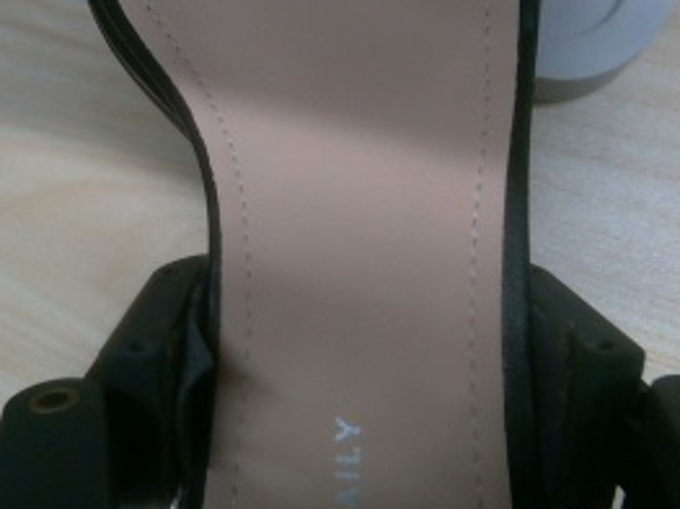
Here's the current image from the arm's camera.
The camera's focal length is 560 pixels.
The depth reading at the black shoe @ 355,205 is 80 millimeters.
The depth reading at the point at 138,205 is 142 millimeters.
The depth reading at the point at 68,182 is 144 millimeters.
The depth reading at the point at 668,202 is 128 millimeters.
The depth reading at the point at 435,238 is 80 millimeters.
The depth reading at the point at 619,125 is 131 millimeters.
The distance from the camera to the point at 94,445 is 56 millimeters.
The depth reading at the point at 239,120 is 81 millimeters.
